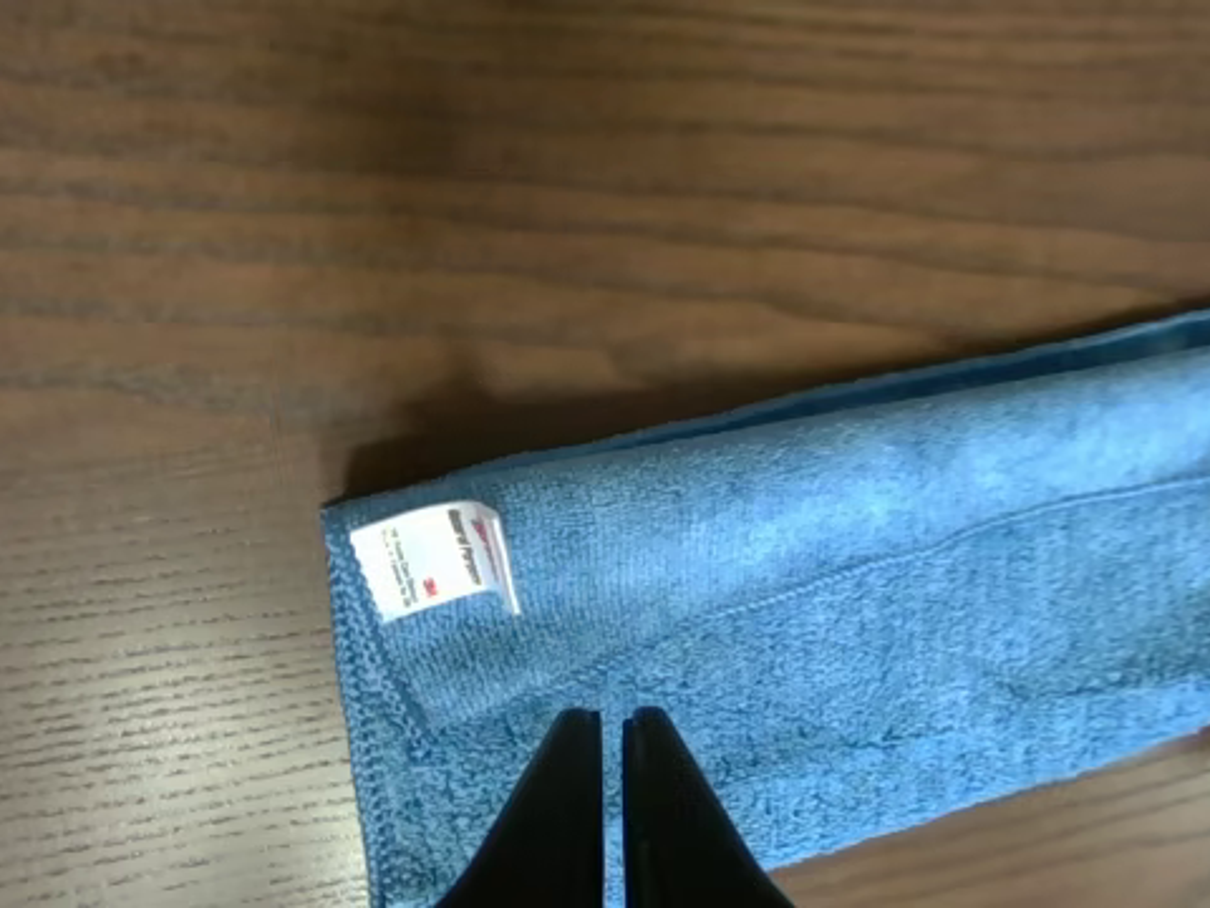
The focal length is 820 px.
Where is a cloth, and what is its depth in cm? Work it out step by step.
Location: (941, 578)
Opposite edges: (839, 387), (926, 818)
Size in pixels = √((926 − 839)² + (818 − 387)²) = 440 px
True size ≈ 12.2 cm
Depth = focal length × true size ÷ size in pixels = 820 × 12.2 ÷ 440 = 22.7 cm
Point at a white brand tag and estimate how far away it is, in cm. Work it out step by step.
Location: (432, 553)
Opposite edges: (368, 583), (506, 553)
Size in pixels = √((506 − 368)² + (583 − 553)²) = 141 px
True size ≈ 2.8 cm
Depth = focal length × true size ÷ size in pixels = 820 × 2.8 ÷ 141 = 16.3 cm
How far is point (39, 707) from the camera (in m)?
0.18
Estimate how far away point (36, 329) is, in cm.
16.8
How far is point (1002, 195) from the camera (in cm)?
22.4
